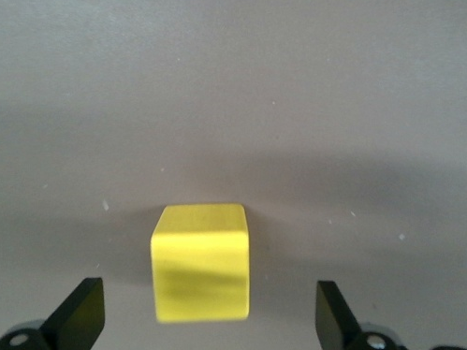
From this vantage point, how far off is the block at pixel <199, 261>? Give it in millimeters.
182 millimeters.
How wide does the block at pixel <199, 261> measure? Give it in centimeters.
4.9 centimeters
